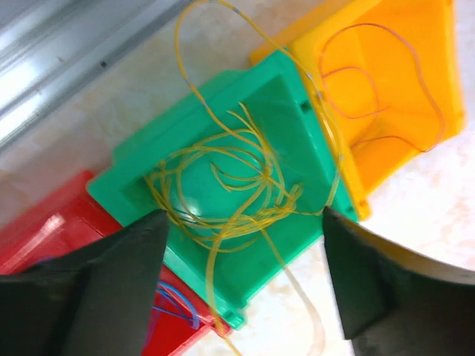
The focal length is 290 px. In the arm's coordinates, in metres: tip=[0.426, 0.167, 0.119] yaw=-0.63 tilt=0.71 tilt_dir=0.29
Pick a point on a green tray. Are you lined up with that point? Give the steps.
Green tray: pixel (248, 263)
Spot straight below the gripper: (190, 169)
Offset right in the picture ≈ 0.042 m
Offset up in the picture ≈ -0.088 m
Picture right, in the arm's axes = (cos(yaw), sin(yaw)) = (cos(-0.63), sin(-0.63)) = (0.808, -0.589)
Picture up, in the arm's axes = (-sin(yaw), cos(yaw)) = (0.589, 0.808)
Move = offset right × picture right + offset up × picture up = 0.042 × (0.808, -0.589) + (-0.088) × (0.589, 0.808) = (-0.018, -0.096) m
New position = tip + move = (0.426, 0.167) + (-0.018, -0.096) = (0.408, 0.071) m
Distance to move = √((-0.018)² + (-0.096)²) = 0.098 m
Lined up (within 0.02 m)? 0.098 ≥ 0.02, so no
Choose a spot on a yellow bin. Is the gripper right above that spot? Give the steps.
Yellow bin: pixel (373, 53)
Spot straight below the gripper: (190, 169)
Offset right in the picture ≈ 0.162 m
Offset up in the picture ≈ 0.087 m
Picture right, in the arm's axes = (cos(yaw), sin(yaw)) = (cos(-0.63), sin(-0.63)) = (0.808, -0.589)
Picture up, in the arm's axes = (-sin(yaw), cos(yaw)) = (0.589, 0.808)
Move = offset right × picture right + offset up × picture up = 0.162 × (0.808, -0.589) + 0.087 × (0.589, 0.808) = (0.182, -0.025) m
New position = tip + move = (0.426, 0.167) + (0.182, -0.025) = (0.608, 0.142) m
Distance to move = √(0.182² + (-0.025)²) = 0.184 m
Lined up (within 0.02 m)? 0.184 ≥ 0.02, so no
